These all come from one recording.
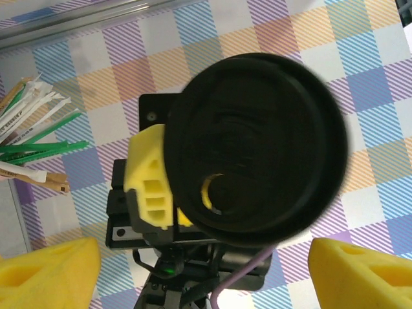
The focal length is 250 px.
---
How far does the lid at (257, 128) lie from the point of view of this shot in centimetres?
10.5
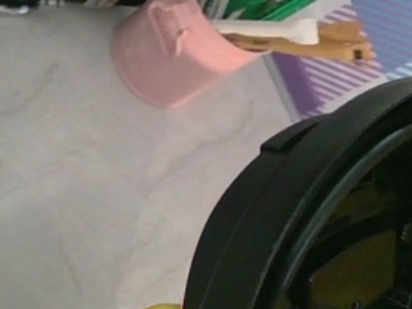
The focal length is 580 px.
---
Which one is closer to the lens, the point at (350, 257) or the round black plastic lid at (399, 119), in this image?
round black plastic lid at (399, 119)
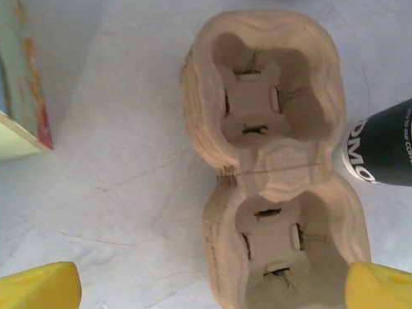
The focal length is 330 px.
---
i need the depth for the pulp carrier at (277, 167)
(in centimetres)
20.7
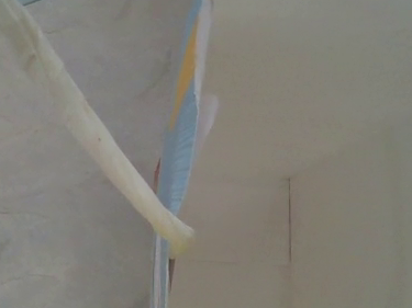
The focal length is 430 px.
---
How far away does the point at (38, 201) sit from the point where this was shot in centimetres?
38.9
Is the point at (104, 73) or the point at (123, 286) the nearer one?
point at (123, 286)
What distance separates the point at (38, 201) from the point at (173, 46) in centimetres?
20.6
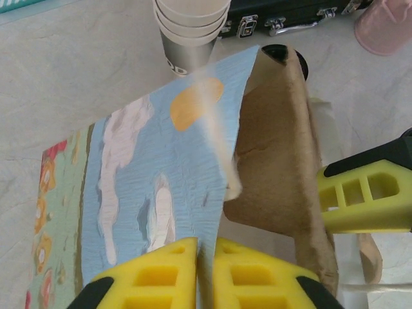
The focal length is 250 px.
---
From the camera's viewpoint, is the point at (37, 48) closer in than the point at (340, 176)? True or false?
False
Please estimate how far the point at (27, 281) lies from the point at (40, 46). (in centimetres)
33.4
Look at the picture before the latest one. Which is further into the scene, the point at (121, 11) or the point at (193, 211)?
point at (121, 11)
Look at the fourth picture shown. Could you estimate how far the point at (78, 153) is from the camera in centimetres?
40.6
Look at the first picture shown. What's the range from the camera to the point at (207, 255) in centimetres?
26.5
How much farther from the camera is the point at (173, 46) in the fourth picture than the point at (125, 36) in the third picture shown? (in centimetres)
16.7
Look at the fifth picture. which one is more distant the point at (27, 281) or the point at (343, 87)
point at (343, 87)
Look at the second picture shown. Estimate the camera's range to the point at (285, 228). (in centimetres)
7.0
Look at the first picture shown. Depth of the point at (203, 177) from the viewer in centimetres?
11.7
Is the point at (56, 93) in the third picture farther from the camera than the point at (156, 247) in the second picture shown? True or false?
False
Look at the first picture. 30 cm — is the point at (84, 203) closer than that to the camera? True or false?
False
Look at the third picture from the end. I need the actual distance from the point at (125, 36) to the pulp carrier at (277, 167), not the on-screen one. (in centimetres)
17.3
